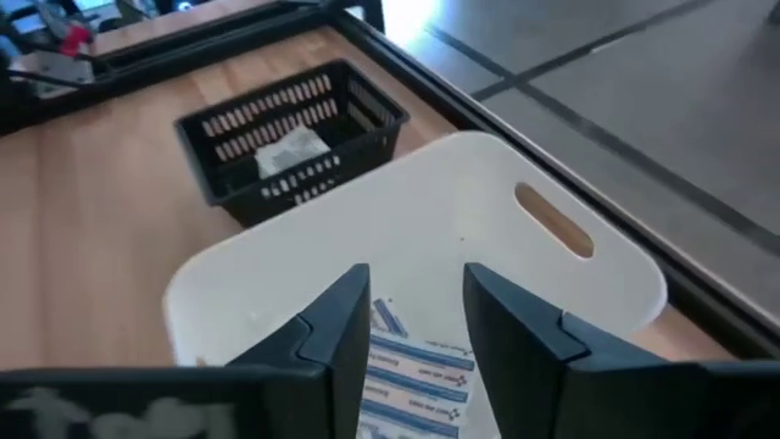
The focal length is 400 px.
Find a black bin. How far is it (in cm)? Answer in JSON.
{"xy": [326, 98], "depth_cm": 36.6}
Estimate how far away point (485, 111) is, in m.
0.35
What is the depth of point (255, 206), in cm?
28.0
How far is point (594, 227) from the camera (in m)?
0.20
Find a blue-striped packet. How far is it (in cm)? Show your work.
Pixel: (385, 322)
Edge pixels: (389, 299), (389, 332)
Size in pixels = 332 − 299 = 33 px
Actual size ≈ 2.1 cm
Distance = focal length × actual size / size in pixels = 400 × 2.1 / 33 = 25.5 cm
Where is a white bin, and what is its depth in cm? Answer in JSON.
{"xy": [429, 215], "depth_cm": 26.5}
